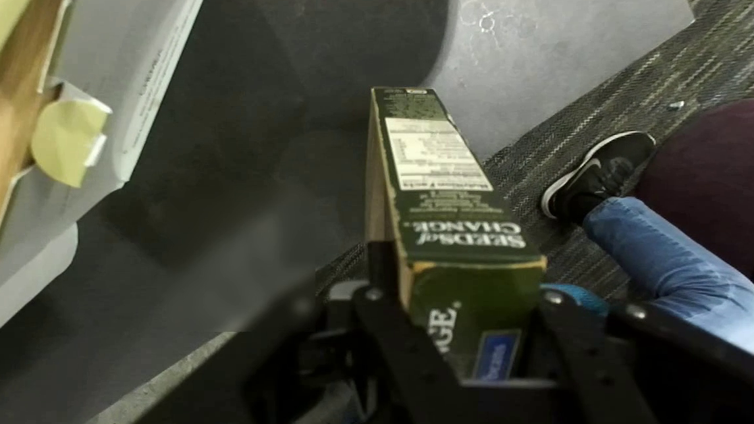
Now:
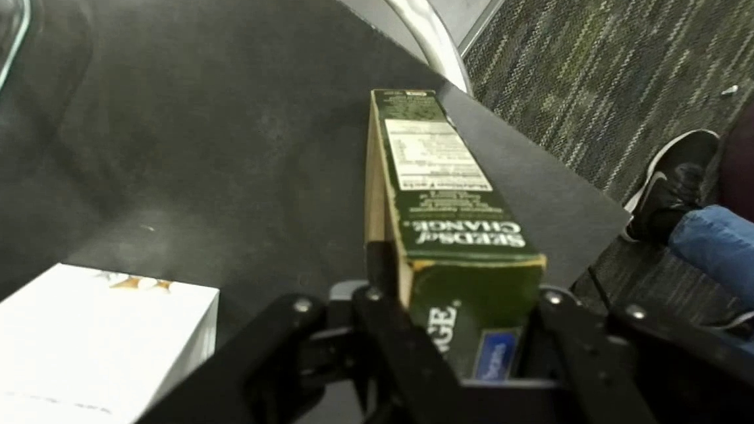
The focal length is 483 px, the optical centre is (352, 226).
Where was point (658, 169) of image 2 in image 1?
[596, 156]
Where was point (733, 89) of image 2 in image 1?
[680, 104]
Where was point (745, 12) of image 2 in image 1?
[715, 36]
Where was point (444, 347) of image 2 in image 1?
moved
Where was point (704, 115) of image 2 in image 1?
[648, 120]
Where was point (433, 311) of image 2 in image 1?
moved
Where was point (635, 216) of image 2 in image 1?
[560, 194]
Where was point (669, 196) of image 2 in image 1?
[596, 182]
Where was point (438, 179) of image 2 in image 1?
moved
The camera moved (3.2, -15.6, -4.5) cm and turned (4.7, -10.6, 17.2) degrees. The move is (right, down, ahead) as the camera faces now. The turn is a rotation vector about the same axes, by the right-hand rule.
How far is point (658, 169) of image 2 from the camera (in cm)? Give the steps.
Same point in image 1: (596, 156)
Lens distortion: small
Corrected for the turn = (596, 156) rotated by (-4.7, 10.6, -17.2) degrees = (684, 100)
Disparity in y = 100 − 169 = -69 px
Pixels from centre = 100 − 226 = -126 px
Depth = (focal length × move down − pixels from centre × move ahead) ÷ disparity = (483 × (-15.6) − (-126) × (-4.5)) ÷ (-69) = (-7534.8 − 567) ÷ (-69) = -8101.8 ÷ (-69) = 117.4 cm
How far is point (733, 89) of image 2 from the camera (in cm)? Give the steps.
Same point in image 1: (680, 104)
Lens distortion: small
Corrected for the turn = (680, 104) rotated by (-4.7, 10.6, -17.2) degrees = (762, 14)
Disparity in y = 14 − 89 = -75 px
Pixels from centre = 14 − 226 = -212 px
Depth = (focal length × move down − pixels from centre × move ahead) ÷ disparity = (483 × (-15.6) − (-212) × (-4.5)) ÷ (-75) = (-7534.8 − 954) ÷ (-75) = -8488.8 ÷ (-75) = 113.2 cm
